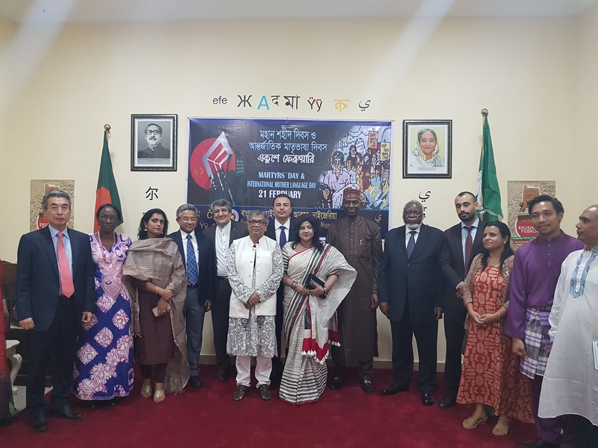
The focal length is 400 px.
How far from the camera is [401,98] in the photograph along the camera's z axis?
439cm

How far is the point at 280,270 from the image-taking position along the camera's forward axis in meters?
3.42

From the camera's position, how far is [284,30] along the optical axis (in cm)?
445

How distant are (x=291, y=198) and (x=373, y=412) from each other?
228cm

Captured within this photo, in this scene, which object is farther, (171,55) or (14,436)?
(171,55)

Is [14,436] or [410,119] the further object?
[410,119]

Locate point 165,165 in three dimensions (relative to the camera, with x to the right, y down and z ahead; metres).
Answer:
(-1.49, -0.65, 4.48)

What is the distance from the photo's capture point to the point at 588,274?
2381mm

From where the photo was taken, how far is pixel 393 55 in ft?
14.4

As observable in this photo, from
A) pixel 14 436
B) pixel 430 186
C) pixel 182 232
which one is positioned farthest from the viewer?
pixel 430 186

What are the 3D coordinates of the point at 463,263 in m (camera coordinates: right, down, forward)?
(1.40, 0.33, 3.39)

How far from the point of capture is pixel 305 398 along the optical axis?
335cm

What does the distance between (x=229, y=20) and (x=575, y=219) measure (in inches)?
171

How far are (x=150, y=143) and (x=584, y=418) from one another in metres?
4.53

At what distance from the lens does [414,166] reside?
14.3 ft

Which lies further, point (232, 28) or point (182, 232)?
point (232, 28)

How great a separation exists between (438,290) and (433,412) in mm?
989

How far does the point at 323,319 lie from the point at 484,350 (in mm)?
1266

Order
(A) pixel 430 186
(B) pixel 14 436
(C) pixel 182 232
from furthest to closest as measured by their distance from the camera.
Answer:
(A) pixel 430 186 → (C) pixel 182 232 → (B) pixel 14 436

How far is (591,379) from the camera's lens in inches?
93.3

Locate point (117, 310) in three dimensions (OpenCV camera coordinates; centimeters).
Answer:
(-146, 69, 321)

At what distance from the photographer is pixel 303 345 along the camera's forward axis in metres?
3.37

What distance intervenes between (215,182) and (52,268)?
6.32ft
